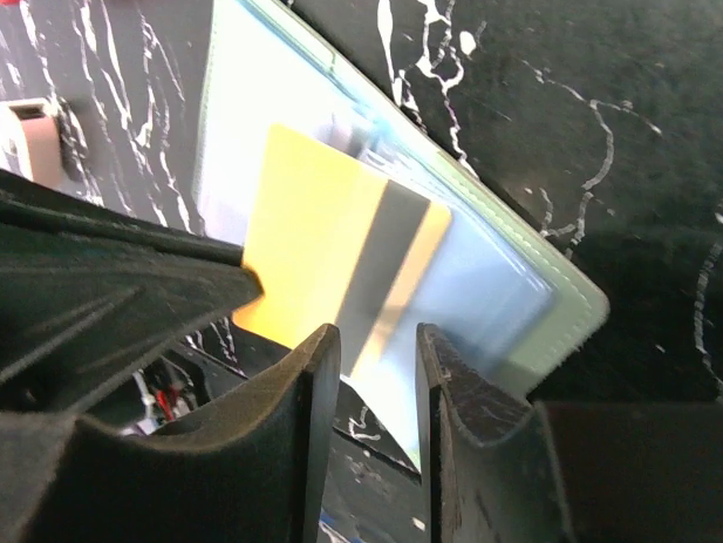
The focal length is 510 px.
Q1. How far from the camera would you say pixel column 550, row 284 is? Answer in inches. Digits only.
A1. 4.6

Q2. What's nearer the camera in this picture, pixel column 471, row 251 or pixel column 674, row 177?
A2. pixel column 674, row 177

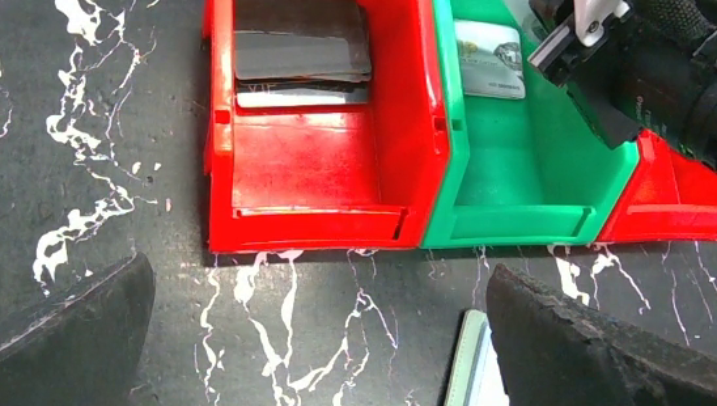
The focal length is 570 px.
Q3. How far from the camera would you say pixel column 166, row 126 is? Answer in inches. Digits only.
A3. 13.0

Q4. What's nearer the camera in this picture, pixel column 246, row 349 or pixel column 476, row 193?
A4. pixel column 246, row 349

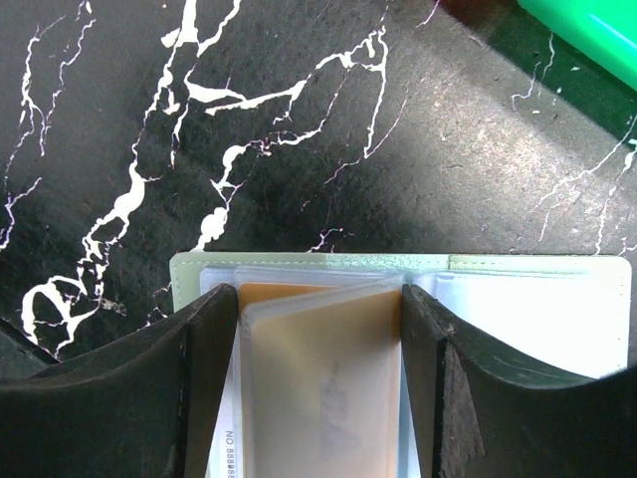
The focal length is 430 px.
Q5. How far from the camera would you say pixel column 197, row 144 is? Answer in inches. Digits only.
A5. 6.2

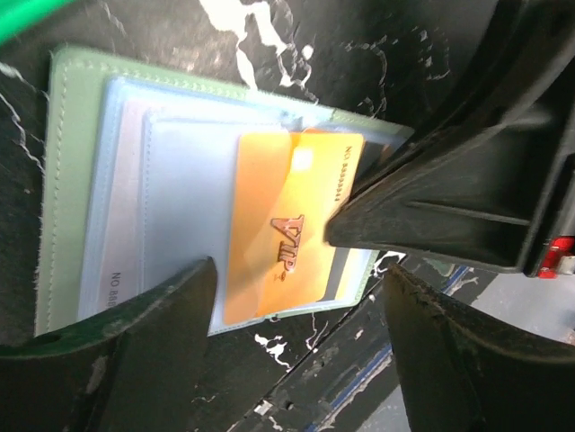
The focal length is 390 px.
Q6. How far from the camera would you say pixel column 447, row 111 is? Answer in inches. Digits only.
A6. 6.4

